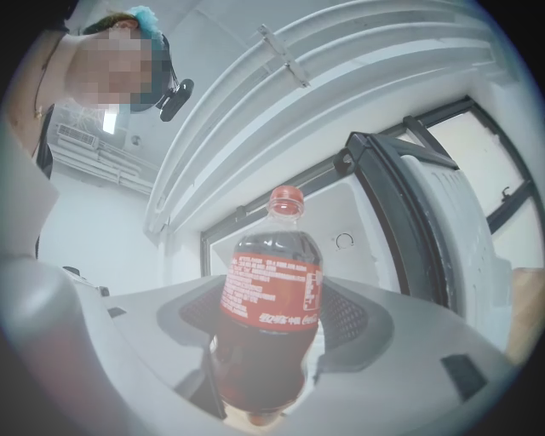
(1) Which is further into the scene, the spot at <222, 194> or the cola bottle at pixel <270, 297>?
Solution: the spot at <222, 194>
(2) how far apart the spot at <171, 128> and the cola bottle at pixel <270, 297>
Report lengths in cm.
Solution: 269.2 cm
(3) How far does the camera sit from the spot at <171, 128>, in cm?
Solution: 154.4 cm
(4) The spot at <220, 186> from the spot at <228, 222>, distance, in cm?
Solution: 44.4 cm
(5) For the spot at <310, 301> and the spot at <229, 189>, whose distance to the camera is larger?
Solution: the spot at <229, 189>
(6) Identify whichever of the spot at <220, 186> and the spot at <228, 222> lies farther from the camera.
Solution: the spot at <228, 222>
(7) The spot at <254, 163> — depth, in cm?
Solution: 96.8 cm
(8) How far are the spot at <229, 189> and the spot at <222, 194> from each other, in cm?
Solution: 10.9 cm
